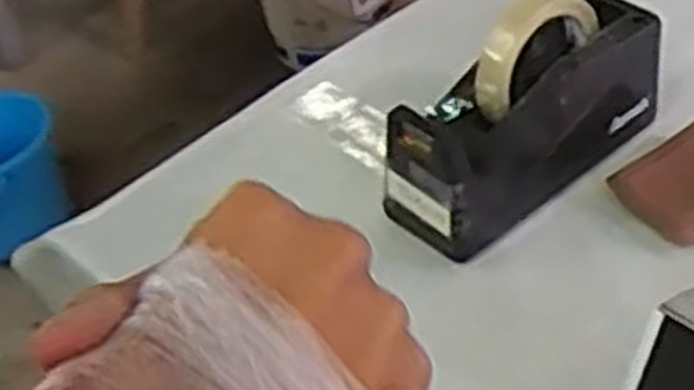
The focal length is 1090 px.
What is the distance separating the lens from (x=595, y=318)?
24.79 inches

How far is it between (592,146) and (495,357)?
188 millimetres

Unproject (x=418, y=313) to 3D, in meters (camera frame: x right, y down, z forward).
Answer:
(0.045, 0.075, 0.685)

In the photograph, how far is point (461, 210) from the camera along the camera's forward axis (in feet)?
2.217

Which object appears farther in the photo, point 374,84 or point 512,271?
point 374,84

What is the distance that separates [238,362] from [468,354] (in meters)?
0.427

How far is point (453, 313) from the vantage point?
0.677 m

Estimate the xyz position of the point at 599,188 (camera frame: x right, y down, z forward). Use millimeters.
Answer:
(173, -5, 740)

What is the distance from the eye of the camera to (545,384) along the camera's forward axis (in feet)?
1.985

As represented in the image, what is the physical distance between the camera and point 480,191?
0.694 m

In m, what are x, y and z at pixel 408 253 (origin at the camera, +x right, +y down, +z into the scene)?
(0.040, 0.039, 0.716)

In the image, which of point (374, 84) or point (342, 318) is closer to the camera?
point (342, 318)

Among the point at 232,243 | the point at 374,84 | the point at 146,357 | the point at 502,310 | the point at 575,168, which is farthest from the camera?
the point at 374,84

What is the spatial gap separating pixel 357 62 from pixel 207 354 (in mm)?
679

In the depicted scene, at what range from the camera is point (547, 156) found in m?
0.712

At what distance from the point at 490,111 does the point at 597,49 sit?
0.267 ft

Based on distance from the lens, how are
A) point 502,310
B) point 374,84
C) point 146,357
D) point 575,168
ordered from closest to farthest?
point 146,357 < point 502,310 < point 575,168 < point 374,84

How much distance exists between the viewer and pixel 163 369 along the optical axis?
0.229 metres

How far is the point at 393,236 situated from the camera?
28.55 inches

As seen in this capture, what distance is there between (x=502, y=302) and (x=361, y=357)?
1.375ft

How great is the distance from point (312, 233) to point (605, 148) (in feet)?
1.749

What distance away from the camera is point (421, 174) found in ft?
2.246

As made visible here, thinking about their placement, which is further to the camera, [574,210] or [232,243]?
[574,210]
